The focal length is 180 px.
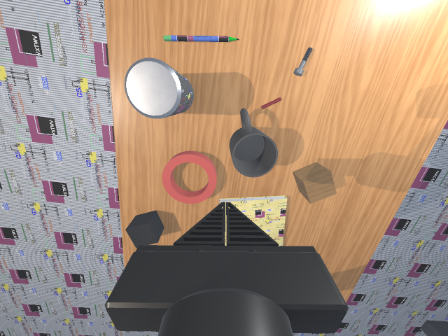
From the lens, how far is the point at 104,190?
1.07 metres

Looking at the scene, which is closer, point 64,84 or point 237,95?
point 237,95

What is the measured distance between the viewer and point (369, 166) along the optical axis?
1.244ft

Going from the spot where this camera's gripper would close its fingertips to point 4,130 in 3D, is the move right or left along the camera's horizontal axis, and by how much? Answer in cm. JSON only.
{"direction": "left", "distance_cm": 116.1}

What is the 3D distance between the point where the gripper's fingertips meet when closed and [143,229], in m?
0.27

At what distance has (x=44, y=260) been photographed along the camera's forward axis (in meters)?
1.25

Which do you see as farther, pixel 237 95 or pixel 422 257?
pixel 422 257

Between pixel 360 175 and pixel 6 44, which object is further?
pixel 6 44

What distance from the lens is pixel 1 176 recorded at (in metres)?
1.02

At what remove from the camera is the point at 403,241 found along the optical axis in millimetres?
1278

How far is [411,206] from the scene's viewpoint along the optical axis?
117.2 cm

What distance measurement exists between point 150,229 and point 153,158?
0.473 feet

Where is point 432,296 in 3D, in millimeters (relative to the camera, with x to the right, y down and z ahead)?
(1766, 1090, 1499)

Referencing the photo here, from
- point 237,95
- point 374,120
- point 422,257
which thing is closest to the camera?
point 237,95

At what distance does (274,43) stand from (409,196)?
145.9 centimetres

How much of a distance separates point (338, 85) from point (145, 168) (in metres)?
0.40

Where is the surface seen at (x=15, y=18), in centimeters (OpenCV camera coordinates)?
(-90.8, -65.5, 77.1)

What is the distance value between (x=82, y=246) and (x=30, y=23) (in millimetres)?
1261

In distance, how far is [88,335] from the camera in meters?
1.55

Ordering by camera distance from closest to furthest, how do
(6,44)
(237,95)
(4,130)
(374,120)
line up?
(237,95)
(374,120)
(6,44)
(4,130)

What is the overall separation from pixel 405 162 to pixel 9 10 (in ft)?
5.00

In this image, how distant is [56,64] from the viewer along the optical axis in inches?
32.91

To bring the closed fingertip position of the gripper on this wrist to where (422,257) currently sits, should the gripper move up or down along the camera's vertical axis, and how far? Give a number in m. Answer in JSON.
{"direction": "down", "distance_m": 0.640}

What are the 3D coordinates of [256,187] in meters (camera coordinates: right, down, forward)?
(0.072, 0.042, 0.389)

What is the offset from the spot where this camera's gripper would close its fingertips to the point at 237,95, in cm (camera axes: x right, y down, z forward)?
(2.3, -16.8, 14.9)

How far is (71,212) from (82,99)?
0.72 m

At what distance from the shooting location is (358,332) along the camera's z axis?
1648 millimetres
